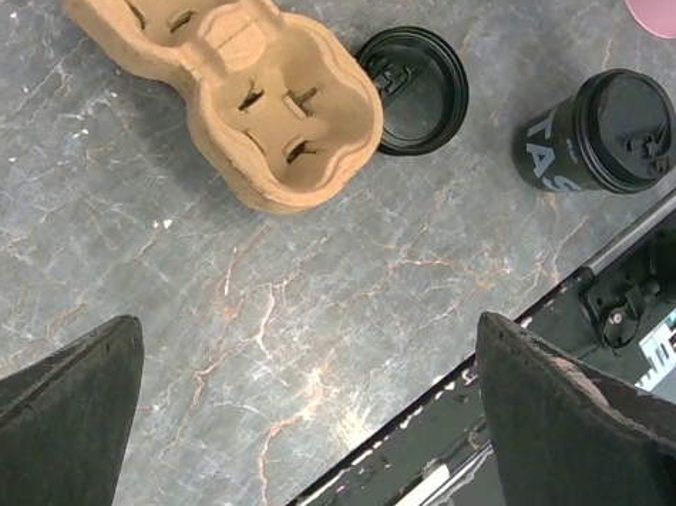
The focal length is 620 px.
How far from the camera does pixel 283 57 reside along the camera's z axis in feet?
1.288

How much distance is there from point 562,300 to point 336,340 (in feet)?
0.692

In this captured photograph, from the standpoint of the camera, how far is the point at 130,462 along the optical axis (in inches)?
15.38

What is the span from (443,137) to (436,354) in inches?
6.57

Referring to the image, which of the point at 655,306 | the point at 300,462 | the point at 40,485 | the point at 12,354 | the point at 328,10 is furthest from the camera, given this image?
the point at 655,306

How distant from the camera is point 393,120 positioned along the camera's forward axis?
455mm

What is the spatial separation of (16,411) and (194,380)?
33.3cm

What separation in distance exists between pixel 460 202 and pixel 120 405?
405 mm

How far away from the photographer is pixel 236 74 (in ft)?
1.178

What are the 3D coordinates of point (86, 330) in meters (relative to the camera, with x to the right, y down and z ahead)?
(-0.160, 0.049, 0.385)

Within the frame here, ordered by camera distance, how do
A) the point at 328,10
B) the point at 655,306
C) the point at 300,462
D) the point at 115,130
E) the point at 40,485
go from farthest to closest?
the point at 655,306
the point at 328,10
the point at 300,462
the point at 115,130
the point at 40,485

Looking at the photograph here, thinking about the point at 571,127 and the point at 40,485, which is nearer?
the point at 40,485

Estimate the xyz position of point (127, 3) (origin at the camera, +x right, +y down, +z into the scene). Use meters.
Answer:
(-0.129, -0.153, 0.369)

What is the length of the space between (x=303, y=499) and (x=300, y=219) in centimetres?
19.9

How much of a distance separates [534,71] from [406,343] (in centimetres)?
26.3

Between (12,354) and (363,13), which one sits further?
(363,13)

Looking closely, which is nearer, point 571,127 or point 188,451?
point 188,451

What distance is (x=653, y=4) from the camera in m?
0.570

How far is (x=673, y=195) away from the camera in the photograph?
59.4 centimetres

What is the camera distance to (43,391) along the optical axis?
0.094 metres

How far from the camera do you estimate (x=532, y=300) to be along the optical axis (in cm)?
52.2

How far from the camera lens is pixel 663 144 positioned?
17.61 inches

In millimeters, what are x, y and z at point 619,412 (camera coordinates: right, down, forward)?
(39, 22, 87)
